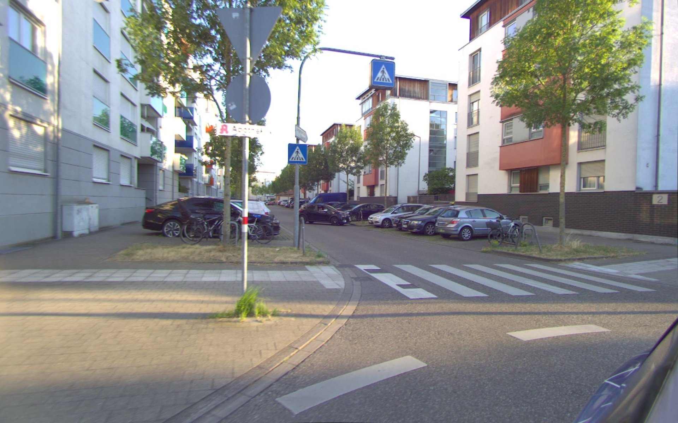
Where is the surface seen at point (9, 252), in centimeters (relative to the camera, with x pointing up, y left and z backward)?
(-98, 730, -786)

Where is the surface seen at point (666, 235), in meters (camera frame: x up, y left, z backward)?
(-1.04, -12.55, -13.24)

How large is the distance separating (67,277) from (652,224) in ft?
61.1

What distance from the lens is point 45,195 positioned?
401 inches

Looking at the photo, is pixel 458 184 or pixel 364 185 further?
pixel 364 185

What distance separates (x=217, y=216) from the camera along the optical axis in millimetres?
10388

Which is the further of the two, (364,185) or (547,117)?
(364,185)

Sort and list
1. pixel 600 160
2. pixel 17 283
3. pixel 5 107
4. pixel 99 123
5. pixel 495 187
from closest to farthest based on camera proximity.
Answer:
pixel 17 283 → pixel 5 107 → pixel 99 123 → pixel 600 160 → pixel 495 187

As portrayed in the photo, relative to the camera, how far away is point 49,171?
33.9 ft

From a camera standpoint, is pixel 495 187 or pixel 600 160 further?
pixel 495 187

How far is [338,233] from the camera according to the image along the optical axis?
691 inches

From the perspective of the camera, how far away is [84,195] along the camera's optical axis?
41.5ft

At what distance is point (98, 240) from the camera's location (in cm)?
1023

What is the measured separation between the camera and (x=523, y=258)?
35.2 feet

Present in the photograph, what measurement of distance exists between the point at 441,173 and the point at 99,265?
28.0 meters

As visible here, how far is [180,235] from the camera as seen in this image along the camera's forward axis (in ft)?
33.2

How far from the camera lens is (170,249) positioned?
8.72 metres

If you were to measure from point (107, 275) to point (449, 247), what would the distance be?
10.5 meters

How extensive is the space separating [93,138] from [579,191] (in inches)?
833

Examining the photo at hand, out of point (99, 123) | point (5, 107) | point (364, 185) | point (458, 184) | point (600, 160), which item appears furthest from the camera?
point (364, 185)

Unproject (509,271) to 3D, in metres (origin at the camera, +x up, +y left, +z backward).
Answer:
(-1.46, -4.11, -8.25)

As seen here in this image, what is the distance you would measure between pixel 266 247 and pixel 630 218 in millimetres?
14894

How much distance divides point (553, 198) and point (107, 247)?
19.4m
